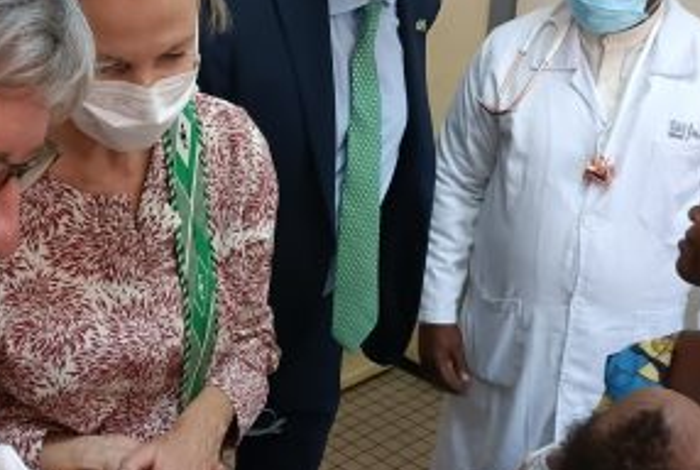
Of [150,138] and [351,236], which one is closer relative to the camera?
[150,138]

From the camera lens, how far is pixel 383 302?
2.22 m

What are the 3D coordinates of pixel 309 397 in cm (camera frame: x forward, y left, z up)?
(202, 8, -31)

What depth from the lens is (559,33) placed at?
6.82ft

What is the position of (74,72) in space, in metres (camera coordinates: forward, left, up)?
(0.92, 0.24, 0.14)

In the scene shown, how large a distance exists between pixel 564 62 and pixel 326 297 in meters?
0.65

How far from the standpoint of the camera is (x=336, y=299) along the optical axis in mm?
2020

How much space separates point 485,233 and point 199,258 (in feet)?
2.91

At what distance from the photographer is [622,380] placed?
141 centimetres

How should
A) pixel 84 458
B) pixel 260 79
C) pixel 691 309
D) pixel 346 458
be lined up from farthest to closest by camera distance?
pixel 346 458
pixel 691 309
pixel 260 79
pixel 84 458

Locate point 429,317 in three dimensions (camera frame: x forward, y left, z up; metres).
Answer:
(2.16, -0.16, -0.17)

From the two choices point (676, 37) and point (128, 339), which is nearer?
point (128, 339)

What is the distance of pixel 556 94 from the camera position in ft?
6.66

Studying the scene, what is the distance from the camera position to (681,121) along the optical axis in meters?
1.96

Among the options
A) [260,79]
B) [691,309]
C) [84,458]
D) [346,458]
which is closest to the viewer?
[84,458]

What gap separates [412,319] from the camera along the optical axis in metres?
2.24

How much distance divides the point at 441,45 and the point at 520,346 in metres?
1.45

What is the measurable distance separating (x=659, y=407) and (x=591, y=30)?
1111mm

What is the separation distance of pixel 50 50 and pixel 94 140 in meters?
0.44

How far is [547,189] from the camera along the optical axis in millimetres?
2014

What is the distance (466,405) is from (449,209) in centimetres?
41

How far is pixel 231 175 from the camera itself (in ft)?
4.75

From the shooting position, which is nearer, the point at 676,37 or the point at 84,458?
the point at 84,458
